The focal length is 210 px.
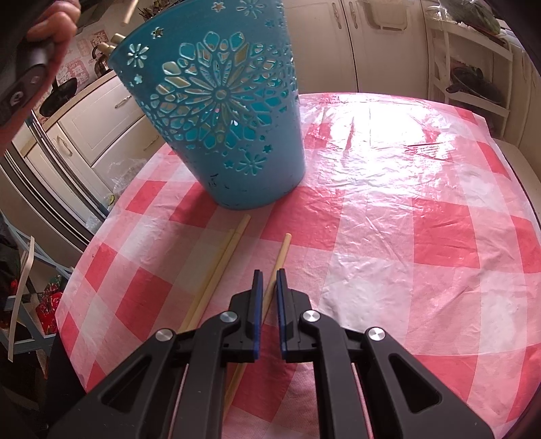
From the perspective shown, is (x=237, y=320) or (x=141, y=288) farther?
(x=141, y=288)

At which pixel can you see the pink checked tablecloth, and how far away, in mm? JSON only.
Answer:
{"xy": [388, 219], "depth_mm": 131}

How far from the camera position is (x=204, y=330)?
6.9cm

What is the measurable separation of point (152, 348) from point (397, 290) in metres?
0.126

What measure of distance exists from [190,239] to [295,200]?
97 millimetres

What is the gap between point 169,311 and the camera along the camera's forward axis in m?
0.135

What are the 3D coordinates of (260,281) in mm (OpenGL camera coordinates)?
(-5, -31, -112)

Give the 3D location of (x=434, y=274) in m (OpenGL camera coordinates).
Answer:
(0.102, -0.030, -0.097)

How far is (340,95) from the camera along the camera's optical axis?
269mm

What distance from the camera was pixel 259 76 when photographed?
0.094 meters

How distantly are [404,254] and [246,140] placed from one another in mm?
125

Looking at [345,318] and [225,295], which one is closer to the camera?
[345,318]

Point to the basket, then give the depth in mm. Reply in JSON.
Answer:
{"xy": [222, 111], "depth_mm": 102}

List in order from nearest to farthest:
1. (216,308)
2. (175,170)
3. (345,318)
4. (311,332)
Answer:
(311,332) < (345,318) < (216,308) < (175,170)

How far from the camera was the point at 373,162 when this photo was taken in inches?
6.59

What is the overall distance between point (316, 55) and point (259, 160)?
989mm

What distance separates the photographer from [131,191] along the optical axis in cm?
26.4

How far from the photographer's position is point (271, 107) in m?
0.113

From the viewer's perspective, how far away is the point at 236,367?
101 millimetres
